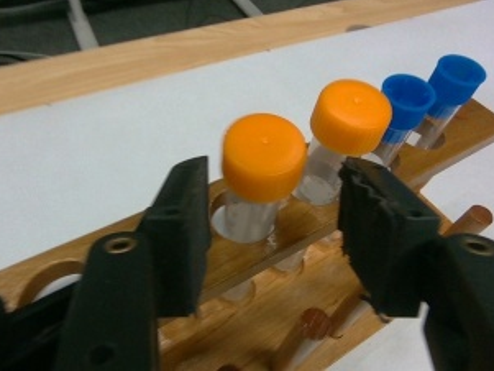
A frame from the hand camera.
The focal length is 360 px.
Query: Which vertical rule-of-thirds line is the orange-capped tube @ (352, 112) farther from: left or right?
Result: left
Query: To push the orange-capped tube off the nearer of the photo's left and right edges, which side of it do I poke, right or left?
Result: left
